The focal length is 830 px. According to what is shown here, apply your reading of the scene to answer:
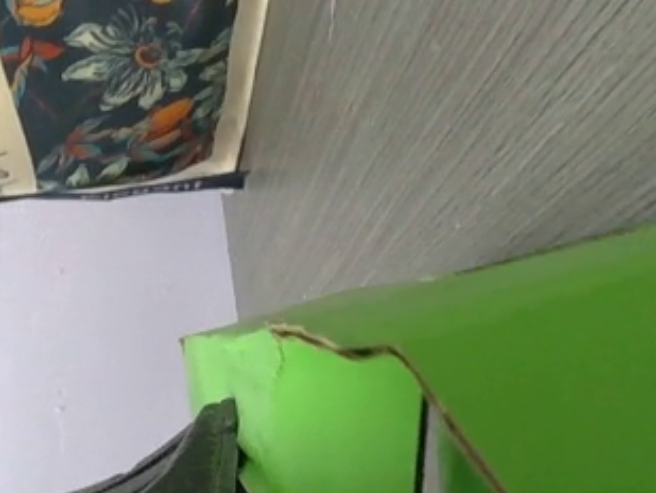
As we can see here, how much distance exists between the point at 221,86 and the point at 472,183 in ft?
1.09

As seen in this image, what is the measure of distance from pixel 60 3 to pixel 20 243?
39.6 centimetres

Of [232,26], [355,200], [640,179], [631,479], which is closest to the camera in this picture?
[631,479]

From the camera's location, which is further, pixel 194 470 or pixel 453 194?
pixel 453 194

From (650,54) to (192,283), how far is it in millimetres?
663

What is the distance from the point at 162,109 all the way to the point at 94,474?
1.211ft

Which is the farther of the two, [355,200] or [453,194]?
[355,200]

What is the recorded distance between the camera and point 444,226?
0.822ft

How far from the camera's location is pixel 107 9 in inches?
17.00

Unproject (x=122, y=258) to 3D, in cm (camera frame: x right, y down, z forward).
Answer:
(-19.6, 1.1, 78.0)

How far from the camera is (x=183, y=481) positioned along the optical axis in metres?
0.10

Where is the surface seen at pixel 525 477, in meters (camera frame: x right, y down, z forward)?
(0.016, 0.019, 0.068)

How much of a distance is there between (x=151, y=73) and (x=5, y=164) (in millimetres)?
97

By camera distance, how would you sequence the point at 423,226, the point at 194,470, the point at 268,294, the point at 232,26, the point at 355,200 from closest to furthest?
the point at 194,470
the point at 423,226
the point at 355,200
the point at 232,26
the point at 268,294

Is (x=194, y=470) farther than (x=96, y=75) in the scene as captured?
No

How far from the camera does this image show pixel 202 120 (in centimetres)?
55.3

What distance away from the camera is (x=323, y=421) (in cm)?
10.0

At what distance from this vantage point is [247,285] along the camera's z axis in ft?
2.13

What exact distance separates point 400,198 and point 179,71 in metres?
0.24

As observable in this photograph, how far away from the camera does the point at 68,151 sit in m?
0.49

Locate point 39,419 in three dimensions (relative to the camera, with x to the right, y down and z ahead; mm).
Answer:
(-261, 155, 721)

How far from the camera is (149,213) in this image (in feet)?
2.62

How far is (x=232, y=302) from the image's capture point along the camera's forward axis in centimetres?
78.9
